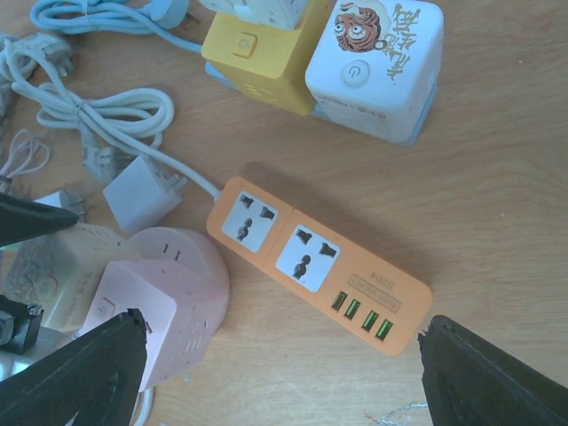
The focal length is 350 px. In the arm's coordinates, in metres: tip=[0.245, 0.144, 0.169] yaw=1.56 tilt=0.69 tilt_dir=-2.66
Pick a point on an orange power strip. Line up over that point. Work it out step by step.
Orange power strip: at (382, 303)
Spot straight below the gripper: (360, 293)
Offset right in the image ~ 0.013 m
Offset up in the image ~ -0.006 m
Image right, in the arm's axes = (cos(yaw), sin(yaw)) = (cos(1.56), sin(1.56)) = (0.011, 1.000)
Image up, in the arm's axes = (-sin(yaw), cos(yaw)) = (-1.000, 0.011)
Move = offset right * image right + offset up * image up = 0.013 * (0.011, 1.000) + (-0.006) * (-1.000, 0.011) = (0.006, 0.013) m
Target = tip + move = (0.245, 0.144) + (0.006, 0.013) = (0.251, 0.157) m
Distance to move = sqrt(0.006**2 + 0.013**2) = 0.014 m
Already lined up (within 0.02 m)? 0.014 < 0.02, so yes
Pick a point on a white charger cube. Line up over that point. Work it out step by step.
White charger cube: at (374, 70)
Spot straight below the gripper: (360, 293)
Offset right in the image ~ 0.019 m
Offset up in the image ~ 0.111 m
Image right, in the arm's axes = (cos(yaw), sin(yaw)) = (cos(1.56), sin(1.56)) = (0.011, 1.000)
Image up, in the arm's axes = (-sin(yaw), cos(yaw)) = (-1.000, 0.011)
Move = offset right * image right + offset up * image up = 0.019 * (0.011, 1.000) + 0.111 * (-1.000, 0.011) = (-0.111, 0.020) m
Target = tip + move = (0.245, 0.144) + (-0.111, 0.020) = (0.134, 0.164) m
Distance to move = sqrt((-0.111)**2 + 0.020**2) = 0.113 m
Already lined up (within 0.02 m)? 0.113 >= 0.02, so no
